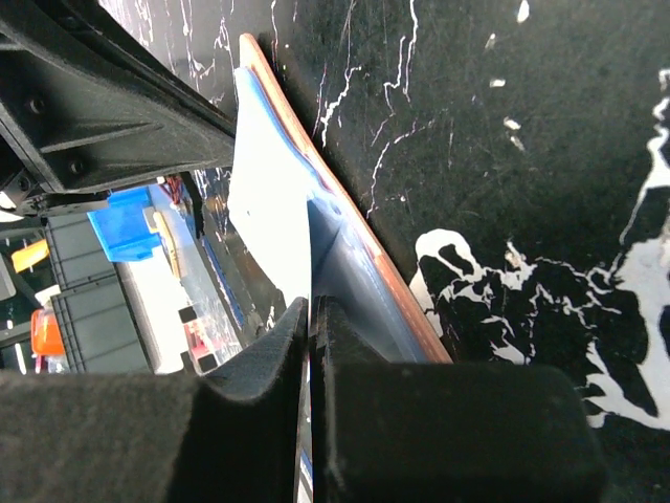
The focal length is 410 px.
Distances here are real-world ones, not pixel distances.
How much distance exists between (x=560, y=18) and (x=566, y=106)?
1.3 centimetres

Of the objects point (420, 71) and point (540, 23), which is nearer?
point (540, 23)

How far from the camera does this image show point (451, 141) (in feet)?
0.287

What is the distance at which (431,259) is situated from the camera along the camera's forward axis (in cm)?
10.6

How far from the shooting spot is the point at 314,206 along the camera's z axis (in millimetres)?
147

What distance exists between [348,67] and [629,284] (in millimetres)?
84

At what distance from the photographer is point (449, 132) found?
87 millimetres

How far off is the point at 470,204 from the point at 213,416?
68mm

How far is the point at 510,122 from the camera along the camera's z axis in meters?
0.074

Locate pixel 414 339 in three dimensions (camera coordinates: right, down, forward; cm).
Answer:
(2.3, 2.4, 12.1)

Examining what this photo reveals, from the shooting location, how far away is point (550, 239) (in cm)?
7.5

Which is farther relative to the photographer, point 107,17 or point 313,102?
point 107,17

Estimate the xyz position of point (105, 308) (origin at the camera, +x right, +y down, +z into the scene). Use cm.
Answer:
(-127.1, 29.2, 225.3)

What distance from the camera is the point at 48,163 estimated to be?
16.9cm

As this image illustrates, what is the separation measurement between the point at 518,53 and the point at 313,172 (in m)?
0.083

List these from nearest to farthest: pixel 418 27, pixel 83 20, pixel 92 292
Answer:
pixel 418 27, pixel 83 20, pixel 92 292

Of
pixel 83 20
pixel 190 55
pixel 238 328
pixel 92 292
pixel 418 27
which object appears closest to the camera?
pixel 418 27

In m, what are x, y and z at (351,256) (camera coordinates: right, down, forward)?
(0.005, 0.000, 0.137)

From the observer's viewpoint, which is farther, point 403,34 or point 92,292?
point 92,292

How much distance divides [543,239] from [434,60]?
0.139ft

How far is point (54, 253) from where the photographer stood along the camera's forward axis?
2.235 m

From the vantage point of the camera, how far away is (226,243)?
31.8 centimetres

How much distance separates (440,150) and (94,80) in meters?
0.133
